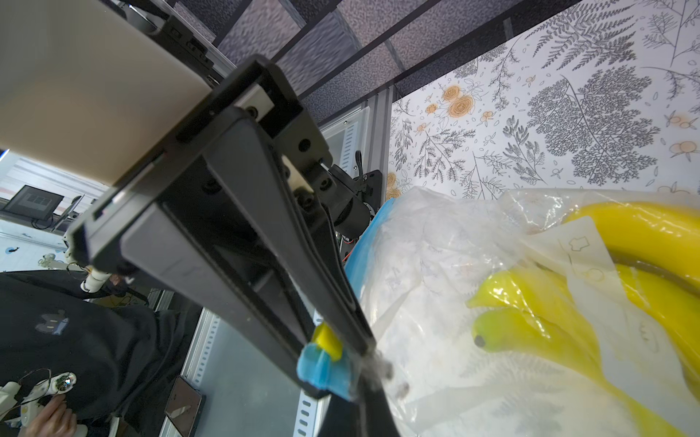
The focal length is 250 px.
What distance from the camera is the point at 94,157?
77 mm

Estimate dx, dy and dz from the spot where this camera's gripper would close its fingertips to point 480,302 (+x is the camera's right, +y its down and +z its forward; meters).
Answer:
(0.129, 0.027, 0.155)

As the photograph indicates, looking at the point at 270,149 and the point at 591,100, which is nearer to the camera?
the point at 270,149

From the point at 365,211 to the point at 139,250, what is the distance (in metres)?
0.33

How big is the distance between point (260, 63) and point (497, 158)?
1.075 ft

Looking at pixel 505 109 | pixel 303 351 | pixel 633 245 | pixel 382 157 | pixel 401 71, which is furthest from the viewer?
pixel 401 71

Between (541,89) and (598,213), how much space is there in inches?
7.54

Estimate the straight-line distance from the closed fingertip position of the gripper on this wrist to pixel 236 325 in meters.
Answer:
0.05

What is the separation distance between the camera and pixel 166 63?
0.07 m

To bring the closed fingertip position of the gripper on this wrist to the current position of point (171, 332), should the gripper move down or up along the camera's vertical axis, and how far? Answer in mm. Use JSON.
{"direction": "down", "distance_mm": 304}

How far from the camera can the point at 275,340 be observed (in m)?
0.08

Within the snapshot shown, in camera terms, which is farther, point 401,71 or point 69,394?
point 69,394

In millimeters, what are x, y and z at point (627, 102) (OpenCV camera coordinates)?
(293, -117, 261)

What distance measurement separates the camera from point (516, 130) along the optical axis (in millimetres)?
325

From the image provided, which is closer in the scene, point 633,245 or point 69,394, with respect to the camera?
point 633,245

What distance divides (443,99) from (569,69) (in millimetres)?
165

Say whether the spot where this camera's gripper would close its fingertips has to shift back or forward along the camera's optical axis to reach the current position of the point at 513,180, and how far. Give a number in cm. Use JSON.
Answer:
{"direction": "forward", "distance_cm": 20.8}

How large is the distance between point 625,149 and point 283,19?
0.53 meters

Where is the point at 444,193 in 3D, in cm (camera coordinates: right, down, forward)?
(13.1, -3.5, 35.3)

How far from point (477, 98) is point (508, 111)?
0.06 meters

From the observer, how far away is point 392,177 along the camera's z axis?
42.9cm

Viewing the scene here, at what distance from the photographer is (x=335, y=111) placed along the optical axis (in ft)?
2.01

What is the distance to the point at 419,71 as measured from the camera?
0.50m

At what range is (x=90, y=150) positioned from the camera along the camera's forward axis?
75 millimetres

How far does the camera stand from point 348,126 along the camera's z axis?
576 mm

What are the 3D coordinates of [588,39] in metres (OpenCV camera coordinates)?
(0.299, -0.215, 0.311)

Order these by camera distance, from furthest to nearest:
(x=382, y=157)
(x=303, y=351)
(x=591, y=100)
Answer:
(x=382, y=157), (x=591, y=100), (x=303, y=351)
